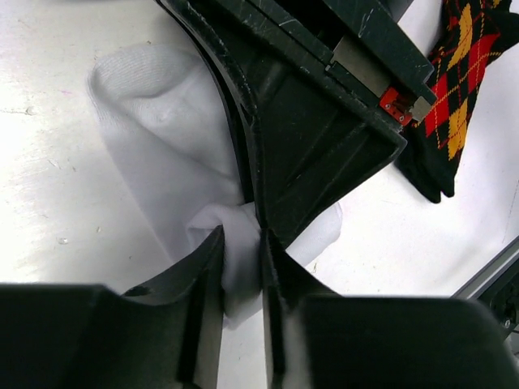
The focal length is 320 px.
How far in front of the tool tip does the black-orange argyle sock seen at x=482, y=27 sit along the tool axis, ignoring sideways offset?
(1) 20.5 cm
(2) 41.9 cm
1
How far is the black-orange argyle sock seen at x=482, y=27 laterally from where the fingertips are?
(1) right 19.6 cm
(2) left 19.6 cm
1
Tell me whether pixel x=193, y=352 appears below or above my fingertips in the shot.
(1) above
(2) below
2
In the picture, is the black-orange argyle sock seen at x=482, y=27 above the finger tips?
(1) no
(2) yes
2
